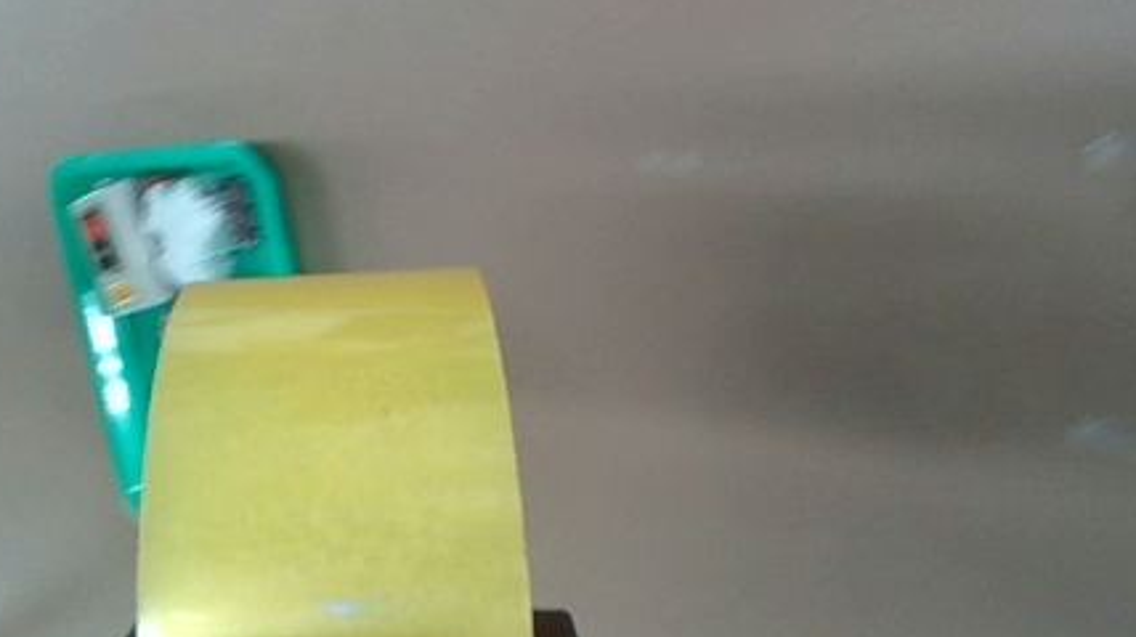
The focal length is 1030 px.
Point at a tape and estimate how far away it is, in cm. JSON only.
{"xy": [335, 627], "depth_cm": 13.1}
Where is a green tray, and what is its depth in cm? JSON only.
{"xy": [123, 343], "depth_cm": 87.2}
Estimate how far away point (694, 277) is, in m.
0.57
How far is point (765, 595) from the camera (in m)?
0.60
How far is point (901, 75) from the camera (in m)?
0.47
